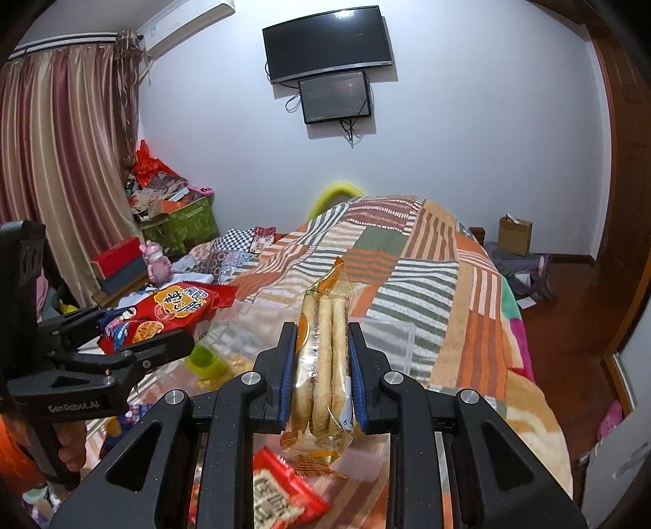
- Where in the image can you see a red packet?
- (171,313)
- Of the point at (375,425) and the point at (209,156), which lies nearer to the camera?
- The point at (375,425) is closer to the camera.
